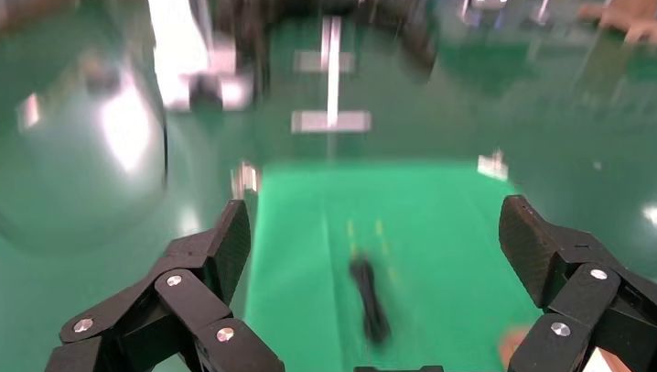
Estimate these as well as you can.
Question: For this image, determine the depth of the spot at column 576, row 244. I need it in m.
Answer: 0.112

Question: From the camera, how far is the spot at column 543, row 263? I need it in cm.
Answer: 11.4

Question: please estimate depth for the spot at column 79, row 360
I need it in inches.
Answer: 3.1

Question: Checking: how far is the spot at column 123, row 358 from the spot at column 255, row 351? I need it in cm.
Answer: 3.6

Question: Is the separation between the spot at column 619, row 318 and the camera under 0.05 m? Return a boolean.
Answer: False

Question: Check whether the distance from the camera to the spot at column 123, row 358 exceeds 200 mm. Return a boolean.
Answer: False

